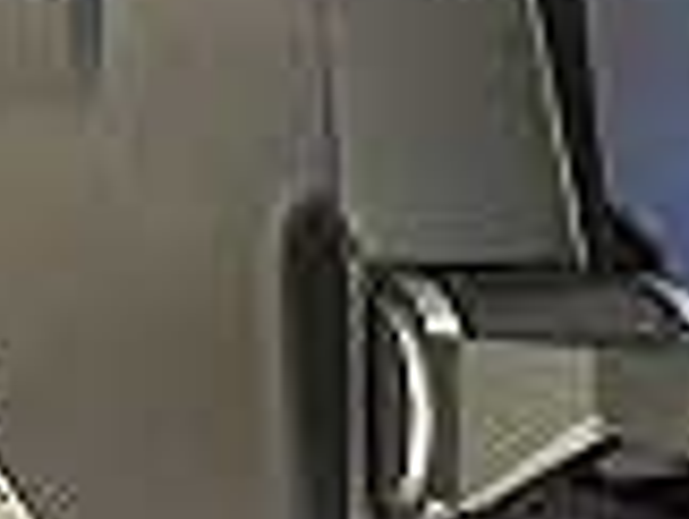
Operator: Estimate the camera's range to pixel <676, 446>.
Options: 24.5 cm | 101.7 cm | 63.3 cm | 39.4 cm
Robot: 24.5 cm
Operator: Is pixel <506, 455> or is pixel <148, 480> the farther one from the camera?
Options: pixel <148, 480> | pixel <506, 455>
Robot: pixel <148, 480>
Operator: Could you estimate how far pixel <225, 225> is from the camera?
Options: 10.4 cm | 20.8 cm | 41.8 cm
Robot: 41.8 cm
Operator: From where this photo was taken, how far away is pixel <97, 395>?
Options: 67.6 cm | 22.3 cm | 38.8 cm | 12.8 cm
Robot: 38.8 cm
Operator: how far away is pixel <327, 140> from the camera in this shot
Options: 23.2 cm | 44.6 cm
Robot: 44.6 cm
